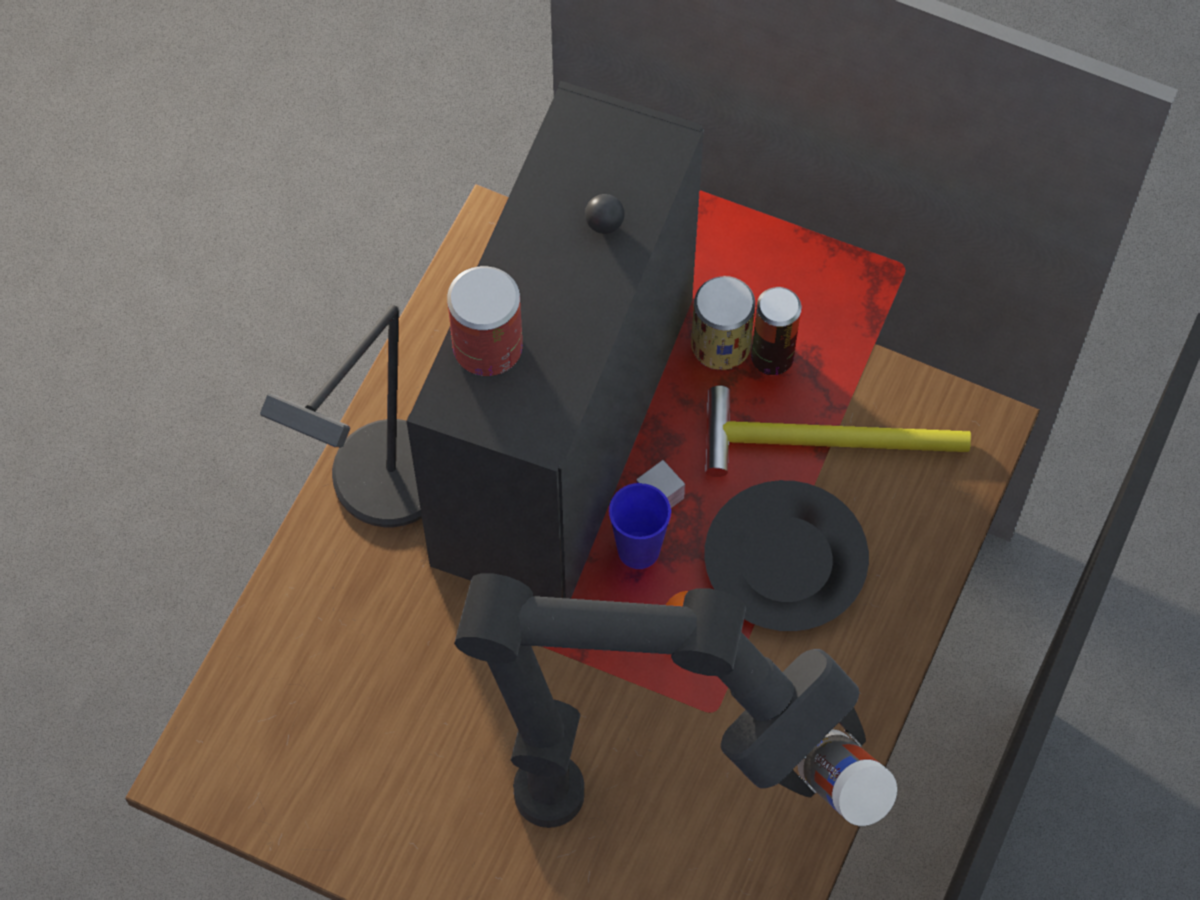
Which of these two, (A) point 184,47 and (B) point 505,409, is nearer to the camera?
(B) point 505,409

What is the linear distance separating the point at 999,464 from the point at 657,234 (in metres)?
0.578

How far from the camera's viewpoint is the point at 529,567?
280.5 cm

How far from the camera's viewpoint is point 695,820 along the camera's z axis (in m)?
2.781

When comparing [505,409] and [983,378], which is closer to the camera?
[505,409]

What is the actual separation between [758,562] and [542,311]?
473 millimetres

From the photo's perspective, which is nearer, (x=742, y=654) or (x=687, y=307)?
(x=742, y=654)

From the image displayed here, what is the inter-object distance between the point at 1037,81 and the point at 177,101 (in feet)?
6.196

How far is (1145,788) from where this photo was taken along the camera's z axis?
3.737 m

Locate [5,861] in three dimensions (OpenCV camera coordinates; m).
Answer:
(-0.891, 0.617, 3.690)

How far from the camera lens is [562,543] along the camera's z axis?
2.720 meters

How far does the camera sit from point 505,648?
2.310 m

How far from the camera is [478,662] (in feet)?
9.400

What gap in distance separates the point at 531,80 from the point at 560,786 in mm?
1890

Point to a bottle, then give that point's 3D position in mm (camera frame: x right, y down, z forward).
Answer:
[849, 779], at (246, 325, 2426)

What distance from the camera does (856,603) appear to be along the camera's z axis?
2.897 metres

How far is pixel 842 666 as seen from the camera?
2.862 m

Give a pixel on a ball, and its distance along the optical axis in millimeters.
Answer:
[604, 214], 2634 millimeters

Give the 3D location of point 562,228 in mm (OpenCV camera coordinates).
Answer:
(-41, -240, 2672)
